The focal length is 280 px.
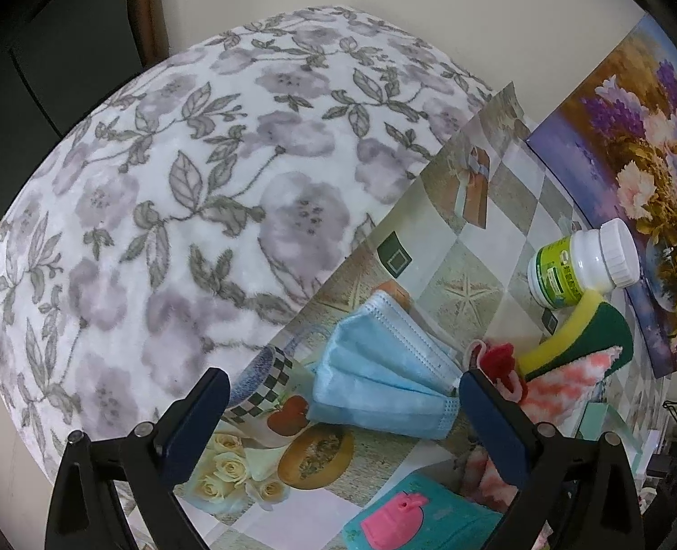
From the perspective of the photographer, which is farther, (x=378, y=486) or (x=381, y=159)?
(x=381, y=159)

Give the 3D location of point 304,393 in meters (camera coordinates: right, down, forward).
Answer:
(-0.019, 0.067, 0.146)

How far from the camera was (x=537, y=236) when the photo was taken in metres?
0.23

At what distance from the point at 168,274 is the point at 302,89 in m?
0.20

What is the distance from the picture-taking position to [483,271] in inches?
7.80

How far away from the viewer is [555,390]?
0.433 ft

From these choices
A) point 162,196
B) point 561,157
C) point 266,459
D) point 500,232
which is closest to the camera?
point 266,459

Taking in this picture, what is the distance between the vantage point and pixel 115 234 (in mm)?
152

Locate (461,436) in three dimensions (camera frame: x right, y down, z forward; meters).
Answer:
(0.090, 0.116, 0.162)

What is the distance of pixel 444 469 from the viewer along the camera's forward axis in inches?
6.02

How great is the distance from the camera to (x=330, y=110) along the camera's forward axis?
215mm

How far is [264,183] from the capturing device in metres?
0.18

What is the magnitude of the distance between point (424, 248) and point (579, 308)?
0.13m

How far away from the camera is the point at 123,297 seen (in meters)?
0.14

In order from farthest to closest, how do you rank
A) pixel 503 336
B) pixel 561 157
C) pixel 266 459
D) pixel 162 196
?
pixel 561 157 > pixel 503 336 > pixel 162 196 > pixel 266 459

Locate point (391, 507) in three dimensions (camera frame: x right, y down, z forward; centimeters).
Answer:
(3.2, 13.8, 11.9)

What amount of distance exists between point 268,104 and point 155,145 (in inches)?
4.07

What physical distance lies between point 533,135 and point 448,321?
28.6 centimetres

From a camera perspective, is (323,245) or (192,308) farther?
(323,245)

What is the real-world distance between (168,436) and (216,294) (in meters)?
0.11

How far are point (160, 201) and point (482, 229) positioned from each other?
252 millimetres

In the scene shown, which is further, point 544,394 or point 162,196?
point 162,196

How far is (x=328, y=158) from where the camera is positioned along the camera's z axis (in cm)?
19.9
